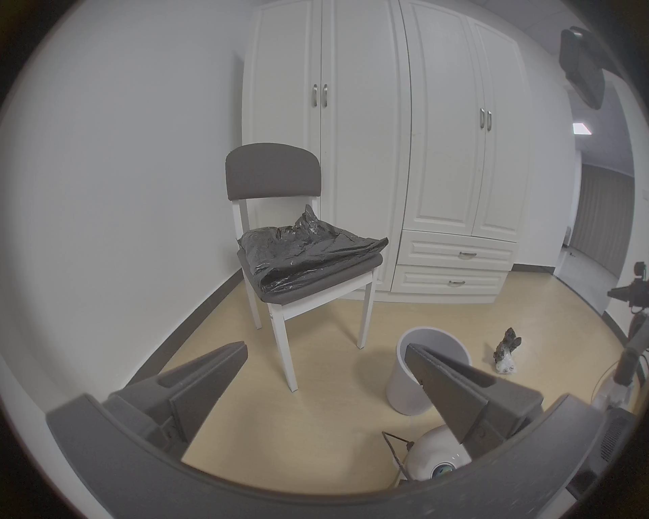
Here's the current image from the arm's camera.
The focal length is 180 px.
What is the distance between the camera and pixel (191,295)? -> 747 millimetres
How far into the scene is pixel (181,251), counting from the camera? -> 673 millimetres
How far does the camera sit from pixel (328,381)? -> 568 millimetres
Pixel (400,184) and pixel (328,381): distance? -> 867 millimetres
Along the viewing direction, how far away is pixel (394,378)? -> 434 millimetres
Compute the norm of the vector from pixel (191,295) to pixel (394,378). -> 947 millimetres
